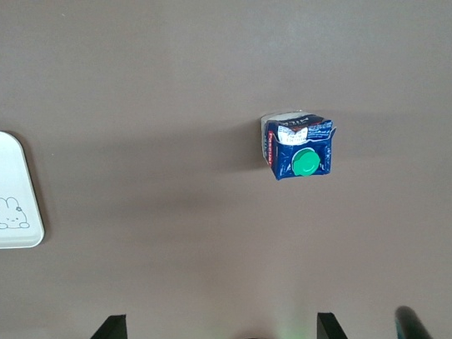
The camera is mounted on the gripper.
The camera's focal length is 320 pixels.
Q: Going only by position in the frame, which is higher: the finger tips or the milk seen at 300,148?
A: the milk seen at 300,148
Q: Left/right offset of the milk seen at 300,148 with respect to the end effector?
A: right: 7.8 cm
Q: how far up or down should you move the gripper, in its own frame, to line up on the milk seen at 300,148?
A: up: 9.5 cm
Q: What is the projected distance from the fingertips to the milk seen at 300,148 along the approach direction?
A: approximately 22.0 cm
